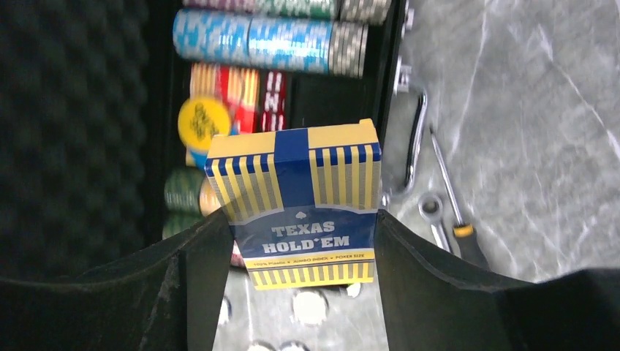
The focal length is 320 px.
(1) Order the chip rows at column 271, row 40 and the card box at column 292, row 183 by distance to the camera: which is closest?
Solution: card box
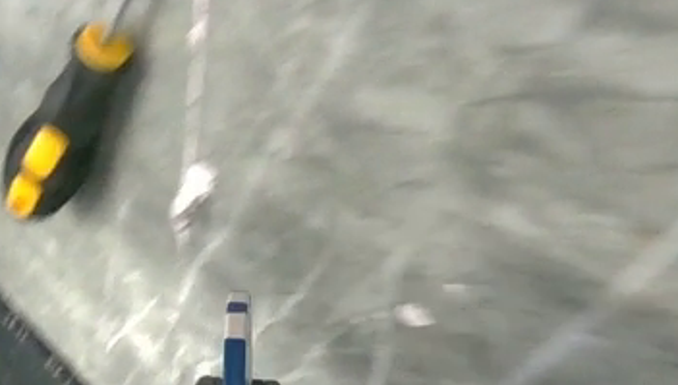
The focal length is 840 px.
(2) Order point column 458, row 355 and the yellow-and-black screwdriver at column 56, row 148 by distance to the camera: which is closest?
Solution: point column 458, row 355
